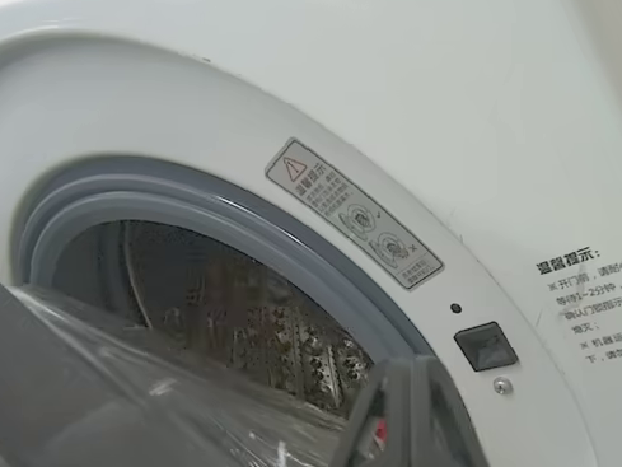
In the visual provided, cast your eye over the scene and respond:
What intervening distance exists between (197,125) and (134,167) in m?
0.052

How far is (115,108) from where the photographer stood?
28.3cm

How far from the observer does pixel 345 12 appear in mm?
189

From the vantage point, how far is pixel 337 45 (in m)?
0.196

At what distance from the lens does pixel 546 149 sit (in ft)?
0.577

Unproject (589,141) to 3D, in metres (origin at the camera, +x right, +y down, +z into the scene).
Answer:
(0.079, -0.026, 0.168)

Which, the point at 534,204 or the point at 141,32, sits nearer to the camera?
the point at 534,204

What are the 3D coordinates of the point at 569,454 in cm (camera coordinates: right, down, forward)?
(11.1, 9.6, 24.8)

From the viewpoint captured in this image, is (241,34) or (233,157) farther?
(233,157)

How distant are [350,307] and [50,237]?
190 millimetres

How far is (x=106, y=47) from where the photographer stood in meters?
0.259

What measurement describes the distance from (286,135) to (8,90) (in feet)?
0.502

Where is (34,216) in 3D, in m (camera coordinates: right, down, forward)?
(-0.151, -0.008, 0.363)

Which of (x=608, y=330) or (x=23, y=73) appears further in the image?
(x=23, y=73)

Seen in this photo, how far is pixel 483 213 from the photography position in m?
0.197

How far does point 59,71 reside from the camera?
28.8cm

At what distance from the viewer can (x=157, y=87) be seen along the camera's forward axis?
0.264 m

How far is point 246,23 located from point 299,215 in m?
0.082

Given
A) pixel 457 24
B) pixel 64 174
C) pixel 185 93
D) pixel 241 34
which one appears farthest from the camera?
pixel 64 174

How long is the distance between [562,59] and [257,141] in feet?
0.417

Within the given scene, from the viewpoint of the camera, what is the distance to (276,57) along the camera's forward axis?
0.689 feet

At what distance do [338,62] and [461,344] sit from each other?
126 mm

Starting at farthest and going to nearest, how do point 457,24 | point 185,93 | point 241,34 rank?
point 185,93, point 241,34, point 457,24
